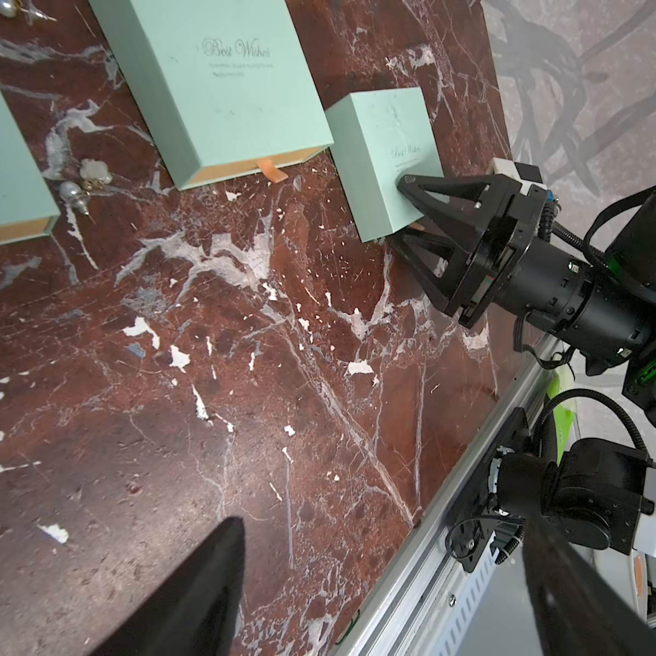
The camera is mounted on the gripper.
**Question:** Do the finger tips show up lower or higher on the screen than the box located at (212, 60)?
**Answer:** lower

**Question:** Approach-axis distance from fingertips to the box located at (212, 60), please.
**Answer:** about 6.0 in

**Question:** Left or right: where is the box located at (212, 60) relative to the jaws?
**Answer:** left

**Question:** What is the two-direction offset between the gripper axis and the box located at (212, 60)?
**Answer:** left 3.3 in; up 4.6 in

